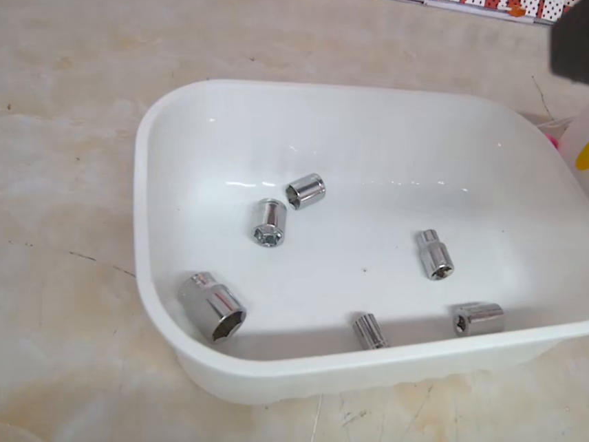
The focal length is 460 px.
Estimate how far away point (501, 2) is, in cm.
58.9
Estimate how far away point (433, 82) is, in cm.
43.2
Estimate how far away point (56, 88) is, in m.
0.315
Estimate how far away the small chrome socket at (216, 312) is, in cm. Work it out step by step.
Actual size ~ 3.4 cm
Edges: (186, 279), (233, 332)
Size in the image = sqrt((233 - 186)**2 + (332 - 279)**2) = 71 px
Distance = focal length * actual size / size in the image = 460 * 3.4 / 71 = 22.0 cm
